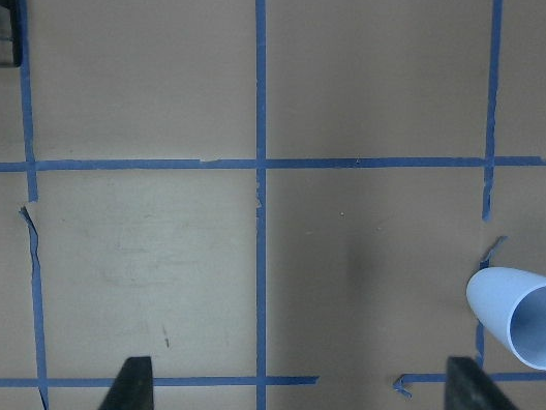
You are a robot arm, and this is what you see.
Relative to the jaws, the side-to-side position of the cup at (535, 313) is 264 millimeters to the right.
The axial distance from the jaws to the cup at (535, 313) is 315 millimeters.
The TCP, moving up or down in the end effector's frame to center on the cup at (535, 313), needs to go 96 millimeters down.
